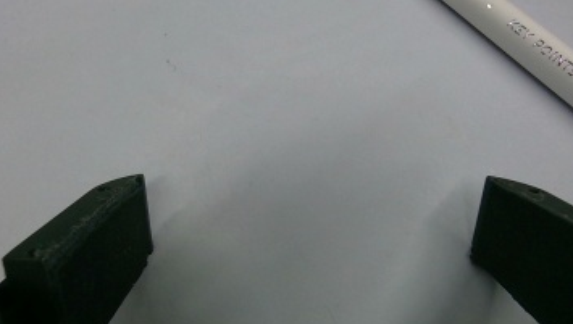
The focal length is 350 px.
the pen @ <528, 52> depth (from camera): 127 millimeters
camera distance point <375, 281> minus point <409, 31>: -42 millimeters
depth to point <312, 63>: 133 millimeters
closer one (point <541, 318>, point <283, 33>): Point <541, 318>
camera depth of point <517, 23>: 128 millimeters
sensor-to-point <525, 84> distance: 129 millimeters
